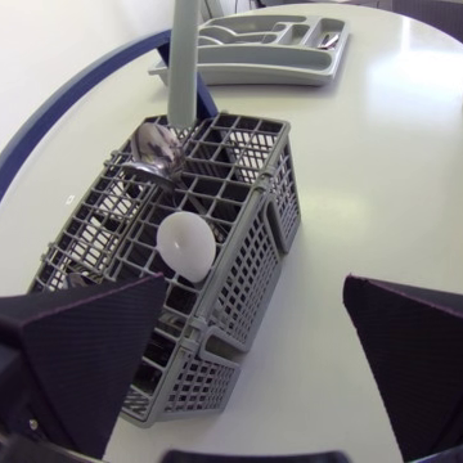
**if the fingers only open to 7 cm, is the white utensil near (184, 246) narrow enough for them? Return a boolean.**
True

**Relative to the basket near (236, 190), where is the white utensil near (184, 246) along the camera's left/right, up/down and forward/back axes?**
2.1 cm left / 2.9 cm down / 5.0 cm back.

